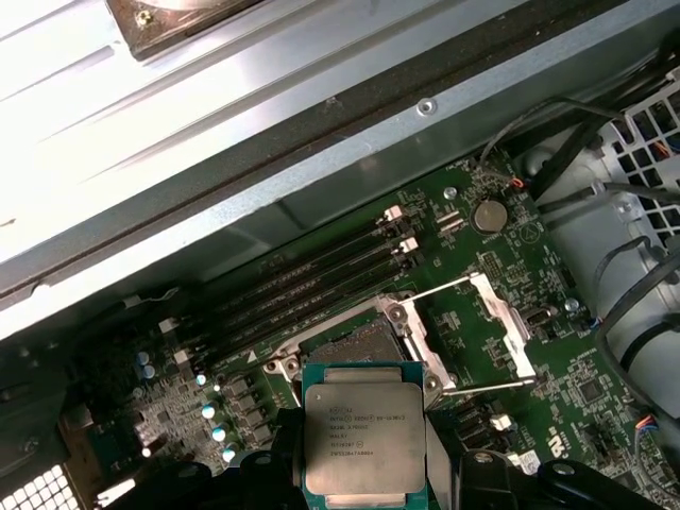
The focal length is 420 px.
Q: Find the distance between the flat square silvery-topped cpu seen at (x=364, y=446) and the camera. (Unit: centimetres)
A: Around 14.6 centimetres.
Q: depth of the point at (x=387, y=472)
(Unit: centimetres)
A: Around 14.4 centimetres.
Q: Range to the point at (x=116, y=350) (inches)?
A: Around 10.3 inches.
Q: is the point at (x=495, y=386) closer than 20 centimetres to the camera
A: No.
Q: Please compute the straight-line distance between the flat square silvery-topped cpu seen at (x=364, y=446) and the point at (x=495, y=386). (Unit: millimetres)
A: Around 137 millimetres.
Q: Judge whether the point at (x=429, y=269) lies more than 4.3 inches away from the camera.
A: Yes.
